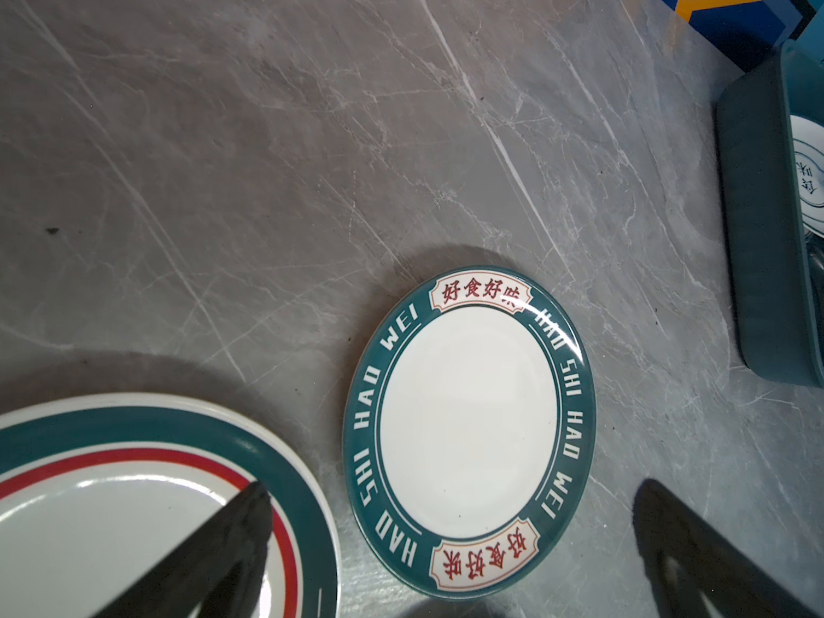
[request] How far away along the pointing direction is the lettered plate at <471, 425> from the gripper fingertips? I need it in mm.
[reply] Along the gripper's pointing direction, the lettered plate at <471, 425> lies ahead of the fingertips by 114 mm.
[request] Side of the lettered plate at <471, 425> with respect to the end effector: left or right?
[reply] To grasp the lettered plate at <471, 425>, the jaws have to slide right.
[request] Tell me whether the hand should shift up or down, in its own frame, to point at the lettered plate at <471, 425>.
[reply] In the gripper's frame, the vertical direction toward the lettered plate at <471, 425> is down.
